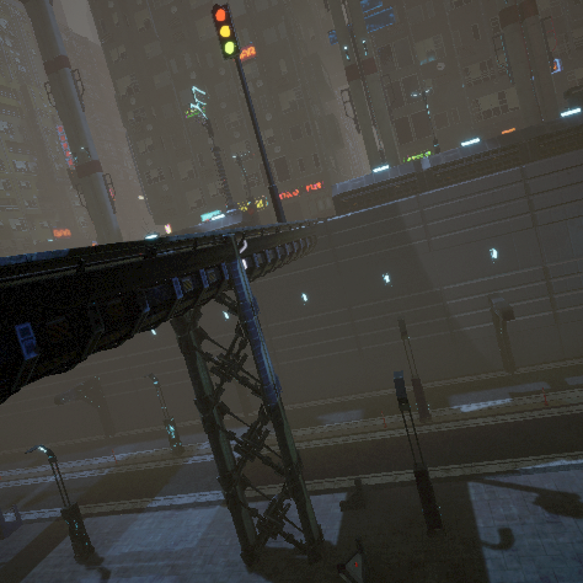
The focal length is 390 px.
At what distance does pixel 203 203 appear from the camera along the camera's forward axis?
131 ft

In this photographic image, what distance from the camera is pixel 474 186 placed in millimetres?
22279

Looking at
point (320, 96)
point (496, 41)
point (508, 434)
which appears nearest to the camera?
point (508, 434)

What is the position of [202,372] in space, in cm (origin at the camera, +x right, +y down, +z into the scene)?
(-324, 292, 1516)

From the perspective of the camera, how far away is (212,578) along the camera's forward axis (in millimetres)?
15765

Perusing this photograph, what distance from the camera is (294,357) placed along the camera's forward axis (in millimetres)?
27867

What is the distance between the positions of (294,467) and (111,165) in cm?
7733

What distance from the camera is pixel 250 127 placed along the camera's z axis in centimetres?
3527

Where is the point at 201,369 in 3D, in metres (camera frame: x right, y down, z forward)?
(-3.25, 2.79, 14.98)

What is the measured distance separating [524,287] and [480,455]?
35.2ft

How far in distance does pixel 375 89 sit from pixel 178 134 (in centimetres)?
2119

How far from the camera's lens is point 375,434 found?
852 inches

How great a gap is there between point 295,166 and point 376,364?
20.1 metres

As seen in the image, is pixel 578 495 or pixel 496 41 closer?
pixel 578 495

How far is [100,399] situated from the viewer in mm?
32734

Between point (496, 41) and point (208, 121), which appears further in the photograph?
point (496, 41)

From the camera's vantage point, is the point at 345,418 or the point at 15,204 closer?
the point at 345,418

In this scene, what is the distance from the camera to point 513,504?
14.4 meters

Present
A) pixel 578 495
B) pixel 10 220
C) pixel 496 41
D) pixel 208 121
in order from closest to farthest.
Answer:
pixel 578 495, pixel 208 121, pixel 496 41, pixel 10 220

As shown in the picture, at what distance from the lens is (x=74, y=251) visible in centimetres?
650

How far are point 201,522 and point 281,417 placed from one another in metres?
8.57

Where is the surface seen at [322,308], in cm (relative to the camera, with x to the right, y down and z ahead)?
(221, 104, 2676)

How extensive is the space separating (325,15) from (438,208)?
34558 mm
